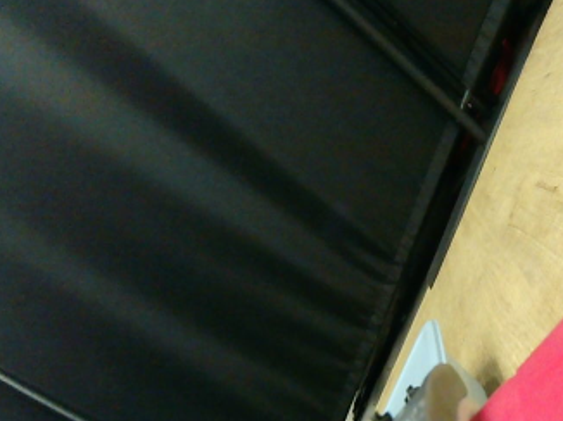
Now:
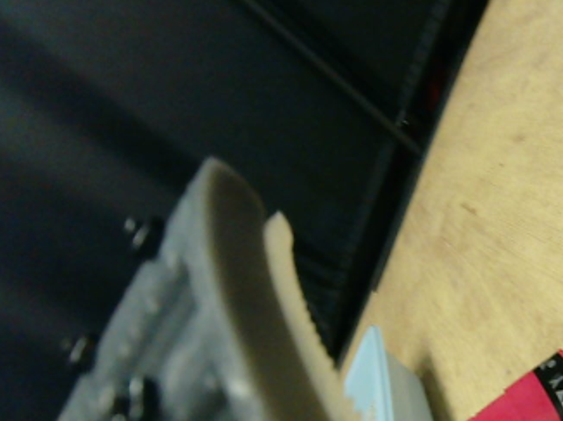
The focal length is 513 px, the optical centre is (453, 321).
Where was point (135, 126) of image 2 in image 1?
[183, 105]
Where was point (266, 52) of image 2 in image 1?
[322, 24]
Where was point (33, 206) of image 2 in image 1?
[78, 188]
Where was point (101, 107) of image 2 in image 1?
[148, 84]
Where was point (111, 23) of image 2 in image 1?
out of view
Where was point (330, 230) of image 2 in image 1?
[383, 221]
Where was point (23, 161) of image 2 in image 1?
[69, 140]
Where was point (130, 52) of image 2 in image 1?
[179, 25]
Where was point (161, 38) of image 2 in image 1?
[212, 9]
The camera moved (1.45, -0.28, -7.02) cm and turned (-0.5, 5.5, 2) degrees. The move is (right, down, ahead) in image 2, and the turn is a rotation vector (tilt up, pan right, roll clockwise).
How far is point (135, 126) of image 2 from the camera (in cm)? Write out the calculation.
Match in image 1: (183, 105)
Lens distortion: small
Corrected for the turn = (183, 105) rotated by (0.5, -5.5, -2) degrees = (107, 98)
Disparity in x = 107 − 135 = -28 px
Pixels from centre = 107 − 453 = -346 px
Depth = (focal length × move right − pixels from centre × move ahead) ÷ disparity = (513 × 1.45 − (-346) × (-7.02)) ÷ (-28) = (743.85 − 2428.92) ÷ (-28) = -1685.07 ÷ (-28) = 60.2 cm
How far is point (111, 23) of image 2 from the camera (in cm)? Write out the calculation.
Match in image 1: out of view, so can't triangulate
Depth ≈ 57.5 cm
